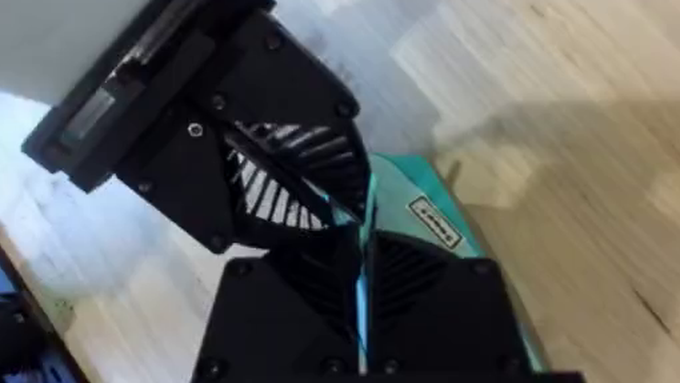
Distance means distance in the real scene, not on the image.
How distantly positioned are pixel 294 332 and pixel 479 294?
52 mm

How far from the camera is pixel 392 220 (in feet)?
0.818

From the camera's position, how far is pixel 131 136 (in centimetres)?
16.9

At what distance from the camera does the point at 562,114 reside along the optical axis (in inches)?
10.42

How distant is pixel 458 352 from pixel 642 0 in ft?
0.746

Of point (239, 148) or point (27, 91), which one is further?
point (239, 148)

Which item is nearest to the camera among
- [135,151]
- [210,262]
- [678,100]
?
[135,151]

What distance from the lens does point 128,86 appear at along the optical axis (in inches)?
6.39

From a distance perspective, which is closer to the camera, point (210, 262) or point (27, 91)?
point (27, 91)

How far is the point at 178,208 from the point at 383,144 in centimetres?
14.8

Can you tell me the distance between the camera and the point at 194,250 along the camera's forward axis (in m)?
0.362

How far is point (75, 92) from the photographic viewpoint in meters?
0.163

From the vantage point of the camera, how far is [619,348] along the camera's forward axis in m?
0.265

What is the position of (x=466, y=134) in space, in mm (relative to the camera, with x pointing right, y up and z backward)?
(74, 34, -284)

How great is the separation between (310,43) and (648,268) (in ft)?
0.779

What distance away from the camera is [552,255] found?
0.896 ft

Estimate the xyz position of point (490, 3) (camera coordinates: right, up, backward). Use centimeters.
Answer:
(8.5, 10.6, -27.3)

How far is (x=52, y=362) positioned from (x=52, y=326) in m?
0.029

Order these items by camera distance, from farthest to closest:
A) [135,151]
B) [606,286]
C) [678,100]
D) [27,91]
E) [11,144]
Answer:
[11,144], [606,286], [678,100], [135,151], [27,91]

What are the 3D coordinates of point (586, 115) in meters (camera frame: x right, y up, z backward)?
(0.134, 0.041, -0.260)

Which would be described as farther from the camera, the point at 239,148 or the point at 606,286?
the point at 606,286

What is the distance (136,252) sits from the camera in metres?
0.382

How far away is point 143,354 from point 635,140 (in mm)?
373
